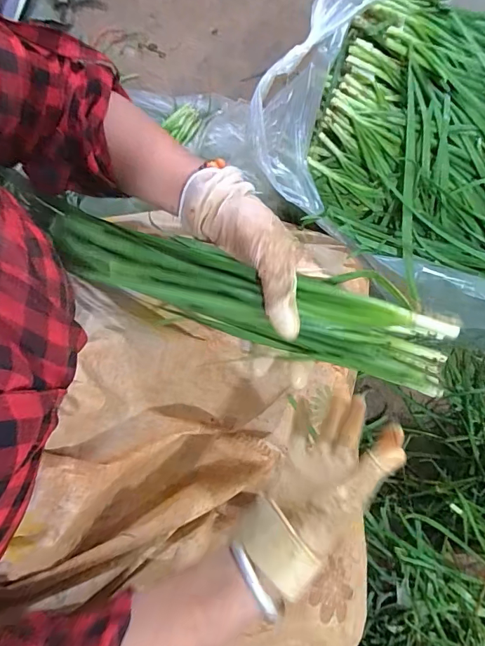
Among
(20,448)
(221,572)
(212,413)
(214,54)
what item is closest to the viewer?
(20,448)

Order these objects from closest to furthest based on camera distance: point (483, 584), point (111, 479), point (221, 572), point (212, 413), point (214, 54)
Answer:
point (221, 572) < point (111, 479) < point (212, 413) < point (483, 584) < point (214, 54)

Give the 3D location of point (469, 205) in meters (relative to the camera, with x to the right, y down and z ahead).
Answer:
(0.305, -0.158, 0.536)

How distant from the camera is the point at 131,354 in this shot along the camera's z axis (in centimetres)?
37.0

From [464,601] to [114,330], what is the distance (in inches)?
22.13

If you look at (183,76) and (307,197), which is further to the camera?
(183,76)

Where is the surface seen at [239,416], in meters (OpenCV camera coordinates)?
(-0.001, 0.097, 0.444)

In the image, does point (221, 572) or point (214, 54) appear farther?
point (214, 54)

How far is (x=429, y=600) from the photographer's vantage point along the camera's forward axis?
1.828 feet

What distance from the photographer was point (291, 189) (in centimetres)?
52.5

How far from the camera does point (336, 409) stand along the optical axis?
1.237 ft

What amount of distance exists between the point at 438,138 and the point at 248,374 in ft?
1.238

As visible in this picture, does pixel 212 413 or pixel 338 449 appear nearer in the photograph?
pixel 338 449

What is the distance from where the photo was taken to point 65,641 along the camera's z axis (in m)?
0.273

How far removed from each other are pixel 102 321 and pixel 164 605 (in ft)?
0.686

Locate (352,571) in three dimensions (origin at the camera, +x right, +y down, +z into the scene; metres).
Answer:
(0.121, 0.268, 0.454)

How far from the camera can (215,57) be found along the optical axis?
1153 mm

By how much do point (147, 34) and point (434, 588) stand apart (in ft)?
4.768

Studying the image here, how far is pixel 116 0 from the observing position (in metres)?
1.268

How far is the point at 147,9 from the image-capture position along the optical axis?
125.6 cm

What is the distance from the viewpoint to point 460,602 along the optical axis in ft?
1.767

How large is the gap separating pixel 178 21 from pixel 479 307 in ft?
4.013

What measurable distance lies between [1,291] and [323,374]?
415mm
